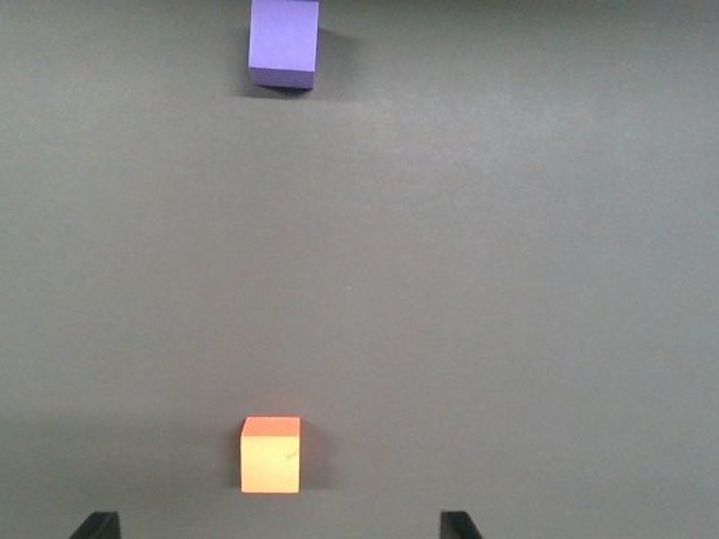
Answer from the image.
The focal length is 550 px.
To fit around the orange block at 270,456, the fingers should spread 0.062 m.
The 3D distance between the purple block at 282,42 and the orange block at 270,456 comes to 0.396 m.
